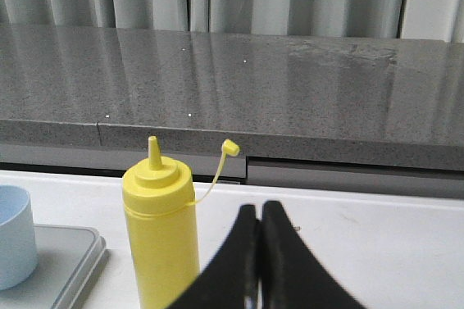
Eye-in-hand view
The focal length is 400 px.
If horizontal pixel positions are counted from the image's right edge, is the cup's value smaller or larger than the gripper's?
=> larger
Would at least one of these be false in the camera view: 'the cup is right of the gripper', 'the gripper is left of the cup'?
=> yes
